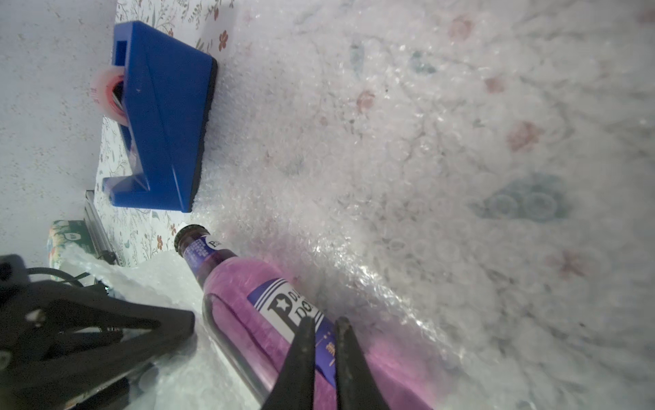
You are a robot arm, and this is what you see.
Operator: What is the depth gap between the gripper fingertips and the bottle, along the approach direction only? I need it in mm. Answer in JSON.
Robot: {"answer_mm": 19}
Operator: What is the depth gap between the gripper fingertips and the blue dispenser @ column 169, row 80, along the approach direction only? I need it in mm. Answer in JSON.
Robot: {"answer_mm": 158}
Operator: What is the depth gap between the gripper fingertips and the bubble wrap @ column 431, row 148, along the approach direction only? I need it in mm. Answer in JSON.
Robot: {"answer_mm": 53}
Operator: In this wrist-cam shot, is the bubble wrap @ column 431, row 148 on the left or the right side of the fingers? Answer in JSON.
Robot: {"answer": "right"}
